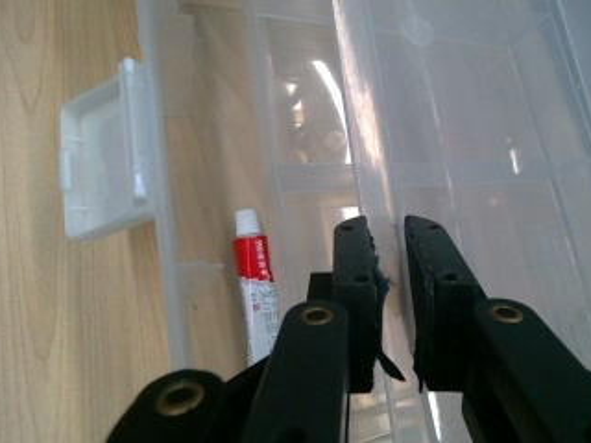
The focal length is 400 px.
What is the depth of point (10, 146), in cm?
22.7
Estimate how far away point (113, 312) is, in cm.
22.4
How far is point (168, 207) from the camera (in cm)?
15.8
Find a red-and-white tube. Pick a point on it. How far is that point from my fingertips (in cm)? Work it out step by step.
Where the fingertips would meet: pixel (383, 245), depth ≈ 11.2 cm
Red-and-white tube: pixel (250, 244), depth ≈ 24.1 cm
Ahead = object depth - fingertip depth = 24.1 - 11.2 = 12.9 cm
Right of the fingertips ≈ -7.0 cm
Down from the fingertips ≈ 0.7 cm
Straight-line distance = √(ahead² + right² + down²) = √(12.9² + (-7.0)² + 0.7²) = 14.7 cm
